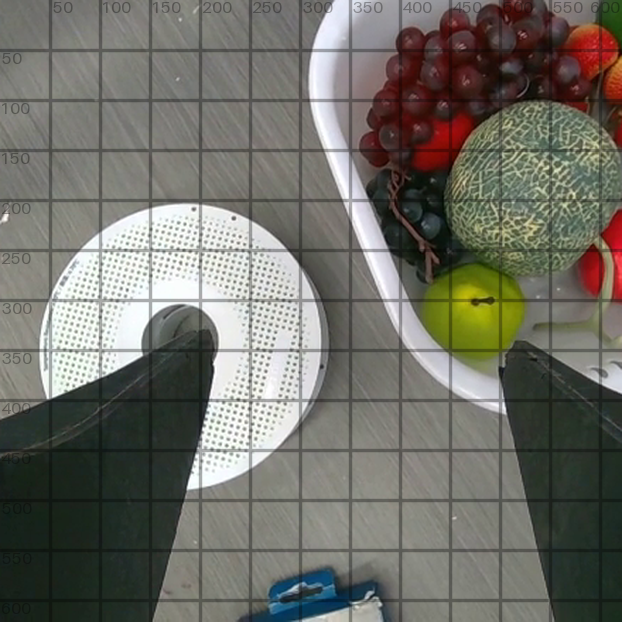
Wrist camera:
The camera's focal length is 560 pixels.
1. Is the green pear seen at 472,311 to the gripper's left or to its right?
Right!
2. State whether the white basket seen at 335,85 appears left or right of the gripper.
Easy: left.
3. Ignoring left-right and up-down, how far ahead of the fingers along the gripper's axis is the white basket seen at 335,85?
Approximately 21.9 cm.
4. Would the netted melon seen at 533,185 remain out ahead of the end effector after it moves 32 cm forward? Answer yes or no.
no
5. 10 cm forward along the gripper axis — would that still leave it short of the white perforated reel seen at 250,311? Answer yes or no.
yes
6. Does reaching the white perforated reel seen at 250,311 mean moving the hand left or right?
Left, judging by the image.
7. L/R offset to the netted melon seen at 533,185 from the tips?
From here, 10.4 cm to the right.
